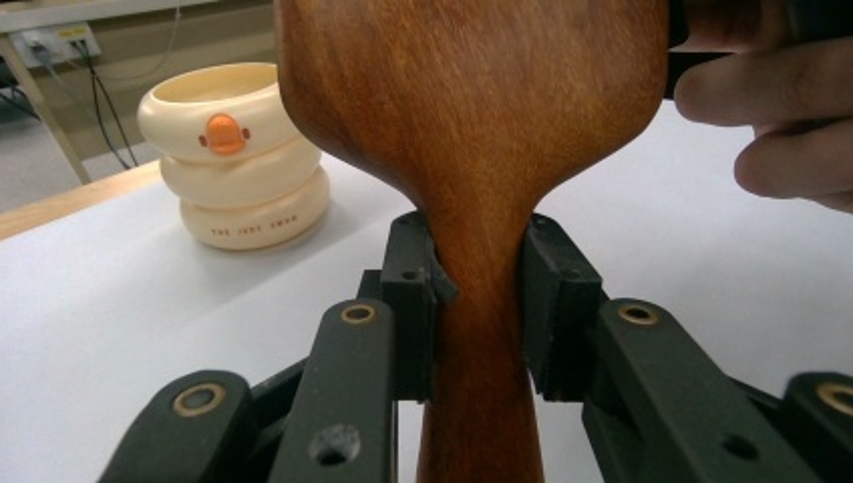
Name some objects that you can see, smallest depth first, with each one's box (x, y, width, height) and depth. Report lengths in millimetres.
- cream ribbed cup: [137, 62, 193, 188]; 259 mm
- white power outlet: [10, 22, 91, 46]; 1147 mm

